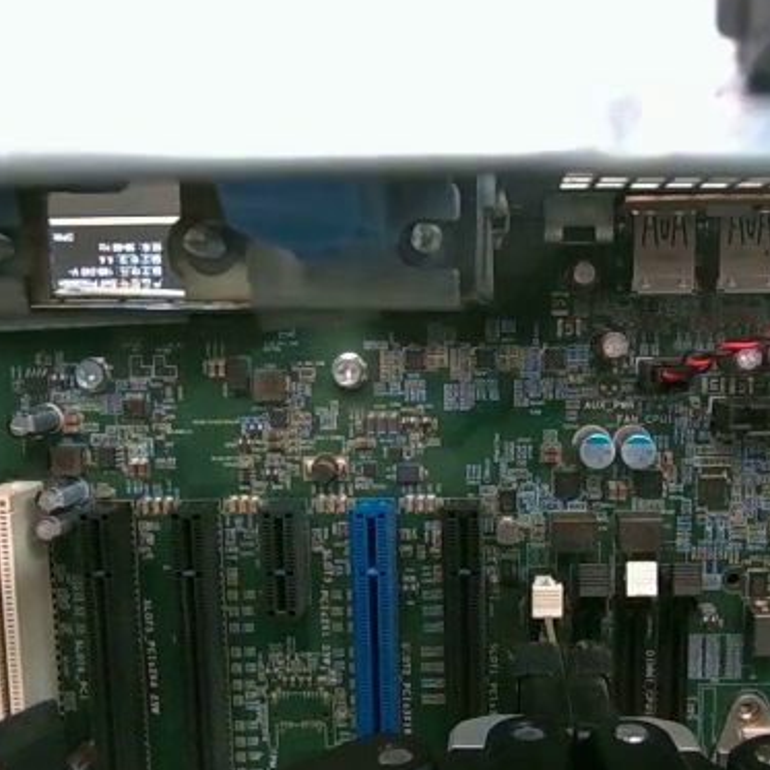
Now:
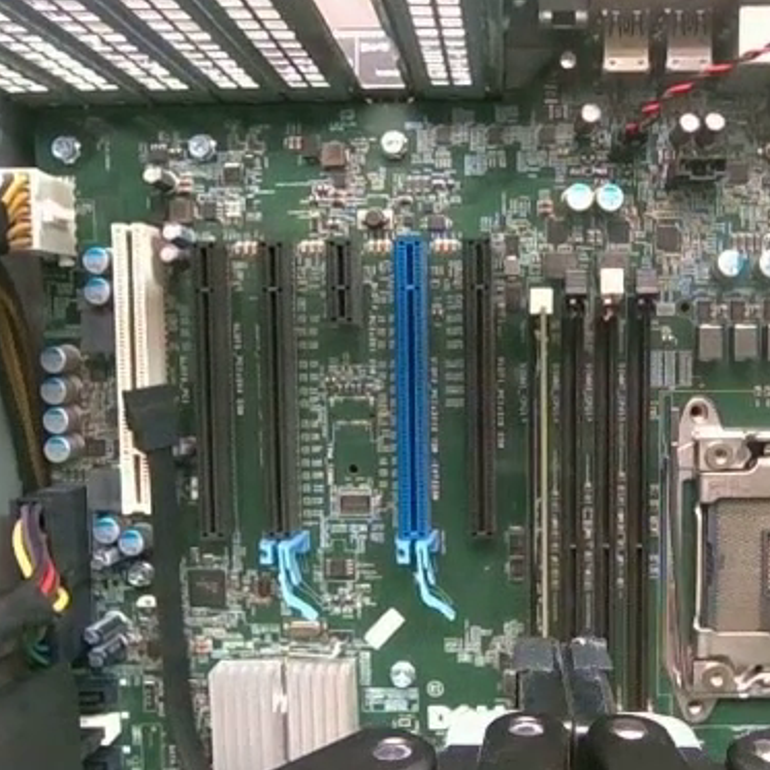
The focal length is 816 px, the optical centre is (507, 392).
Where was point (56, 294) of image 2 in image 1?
out of view
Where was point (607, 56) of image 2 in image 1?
[639, 274]
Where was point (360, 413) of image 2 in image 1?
[311, 712]
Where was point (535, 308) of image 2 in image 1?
[539, 611]
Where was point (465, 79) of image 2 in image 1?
[444, 302]
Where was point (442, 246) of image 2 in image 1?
[416, 504]
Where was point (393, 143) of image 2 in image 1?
[348, 371]
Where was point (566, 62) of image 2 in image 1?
[582, 277]
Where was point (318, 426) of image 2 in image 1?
[257, 728]
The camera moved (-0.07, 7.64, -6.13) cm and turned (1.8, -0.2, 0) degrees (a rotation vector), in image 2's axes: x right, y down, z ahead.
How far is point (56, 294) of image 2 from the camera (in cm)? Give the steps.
In image 1: out of view, so can't triangulate
Depth by eye ≈ 25.0 cm
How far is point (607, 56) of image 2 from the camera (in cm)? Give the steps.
In image 1: (639, 274)
Lens distortion: small
With the camera's turn undone = (639, 274) rotated by (-1.8, 0.2, 0) degrees = (641, 300)
Disparity in y = 300 - 56 = 244 px
Pixels from centre = 300 - 392 = -92 px
Depth = (focal length * move down - pixels from centre * move ahead) / disparity = (816 * 7.64 - (-92) * (-6.13)) / 244 = (6234.24 - 563.96) / 244 = 5670.28 / 244 = 23.2 cm
